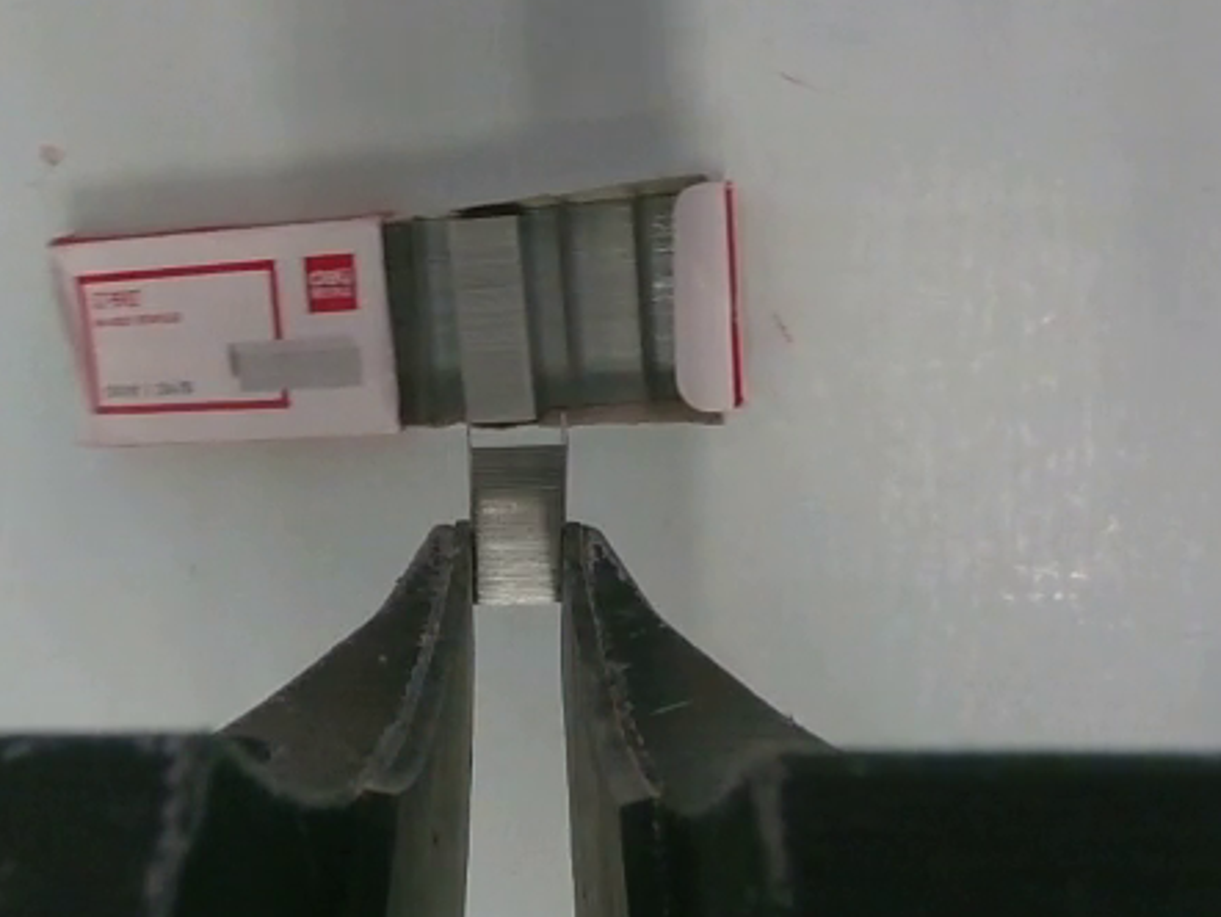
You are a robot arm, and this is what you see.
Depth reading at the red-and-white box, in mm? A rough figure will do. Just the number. 197
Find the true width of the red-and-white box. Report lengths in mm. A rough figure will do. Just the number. 38
